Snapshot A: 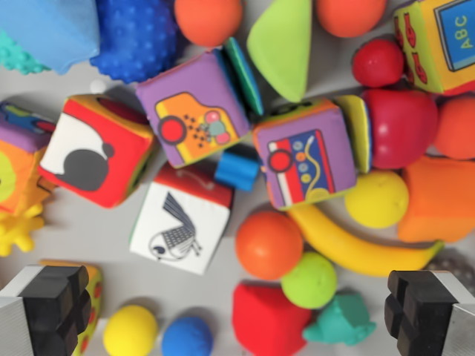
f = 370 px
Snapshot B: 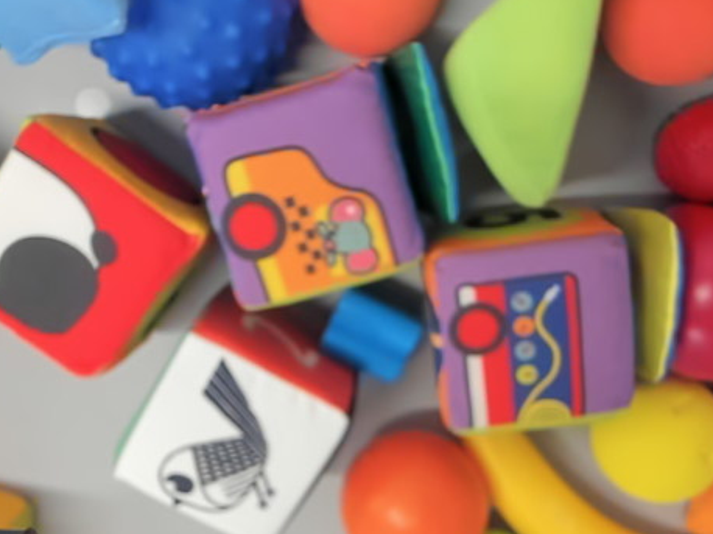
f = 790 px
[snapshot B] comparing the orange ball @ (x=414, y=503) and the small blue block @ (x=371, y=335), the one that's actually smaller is the small blue block.
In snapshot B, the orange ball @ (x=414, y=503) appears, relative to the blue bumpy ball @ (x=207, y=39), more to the right.
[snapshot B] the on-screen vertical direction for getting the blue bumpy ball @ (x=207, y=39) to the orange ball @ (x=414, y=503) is down
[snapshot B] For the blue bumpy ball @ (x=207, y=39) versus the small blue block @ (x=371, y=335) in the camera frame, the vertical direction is up.
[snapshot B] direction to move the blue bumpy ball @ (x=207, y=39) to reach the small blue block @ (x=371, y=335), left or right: right
